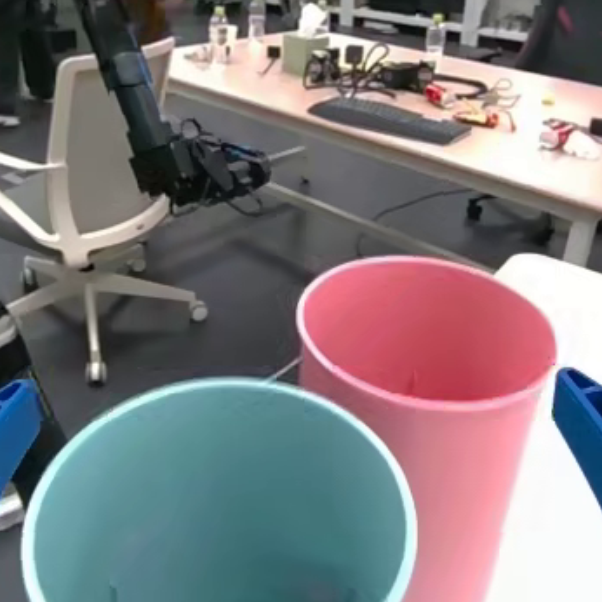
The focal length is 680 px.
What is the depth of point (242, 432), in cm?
36.8
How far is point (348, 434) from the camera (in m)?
0.342
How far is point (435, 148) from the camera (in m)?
1.709
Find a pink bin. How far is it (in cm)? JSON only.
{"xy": [456, 378], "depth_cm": 51.2}
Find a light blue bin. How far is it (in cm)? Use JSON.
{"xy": [134, 559], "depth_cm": 36.3}
